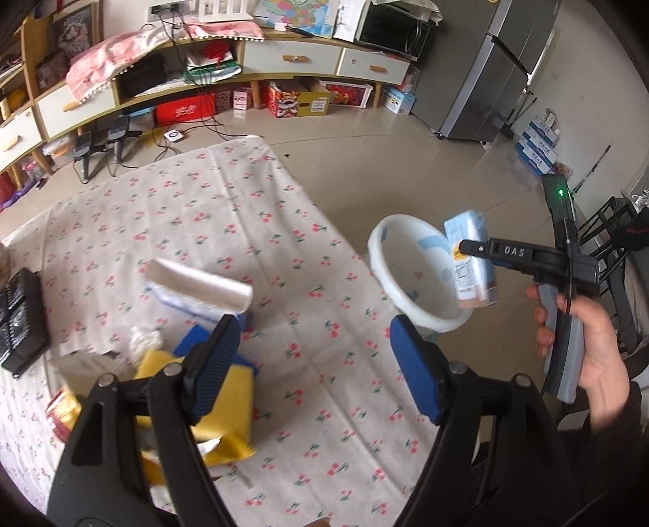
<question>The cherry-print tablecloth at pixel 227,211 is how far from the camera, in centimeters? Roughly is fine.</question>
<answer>28 centimeters</answer>
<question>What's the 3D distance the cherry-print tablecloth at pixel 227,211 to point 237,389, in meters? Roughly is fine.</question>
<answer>0.21 meters</answer>
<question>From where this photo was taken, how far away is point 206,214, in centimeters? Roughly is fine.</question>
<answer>28 centimeters</answer>
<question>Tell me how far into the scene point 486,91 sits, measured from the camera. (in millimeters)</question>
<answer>996 millimeters</answer>
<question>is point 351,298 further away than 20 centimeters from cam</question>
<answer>Yes</answer>
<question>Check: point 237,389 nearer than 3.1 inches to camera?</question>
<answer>No</answer>
